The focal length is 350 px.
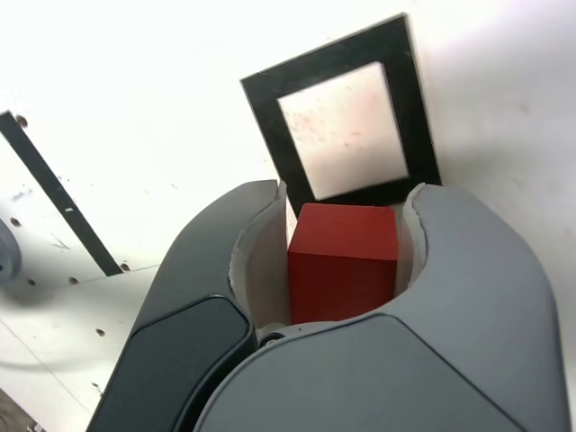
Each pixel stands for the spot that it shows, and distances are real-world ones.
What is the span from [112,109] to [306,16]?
14.0 centimetres

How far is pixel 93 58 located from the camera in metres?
0.221

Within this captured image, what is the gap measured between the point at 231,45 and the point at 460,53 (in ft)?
0.410

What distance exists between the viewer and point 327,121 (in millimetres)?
213

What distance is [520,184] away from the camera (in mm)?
209

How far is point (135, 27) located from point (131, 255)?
17.6 centimetres

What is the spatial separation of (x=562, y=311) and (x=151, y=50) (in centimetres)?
32.6

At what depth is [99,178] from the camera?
0.264m

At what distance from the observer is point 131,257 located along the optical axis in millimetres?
298

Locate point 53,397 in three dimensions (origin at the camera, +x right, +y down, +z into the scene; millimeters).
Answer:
(-296, 231, 445)

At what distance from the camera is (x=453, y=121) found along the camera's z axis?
0.200 m

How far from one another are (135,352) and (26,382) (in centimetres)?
51.0

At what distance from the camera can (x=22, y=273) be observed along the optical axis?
335 millimetres

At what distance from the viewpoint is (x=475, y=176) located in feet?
0.695

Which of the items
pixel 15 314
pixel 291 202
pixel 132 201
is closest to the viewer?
pixel 291 202

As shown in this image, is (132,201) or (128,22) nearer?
(128,22)

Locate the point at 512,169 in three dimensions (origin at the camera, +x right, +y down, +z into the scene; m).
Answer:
(0.134, -0.028, 0.206)

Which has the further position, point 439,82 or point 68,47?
point 68,47

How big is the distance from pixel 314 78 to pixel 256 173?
71mm

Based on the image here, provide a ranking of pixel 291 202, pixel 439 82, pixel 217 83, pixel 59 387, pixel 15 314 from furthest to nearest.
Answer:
pixel 59 387 → pixel 15 314 → pixel 291 202 → pixel 217 83 → pixel 439 82

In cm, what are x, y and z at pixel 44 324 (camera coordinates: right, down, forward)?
(-25.6, 11.5, 37.0)

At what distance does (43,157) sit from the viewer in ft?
0.869

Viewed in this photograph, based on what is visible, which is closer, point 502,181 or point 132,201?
point 502,181
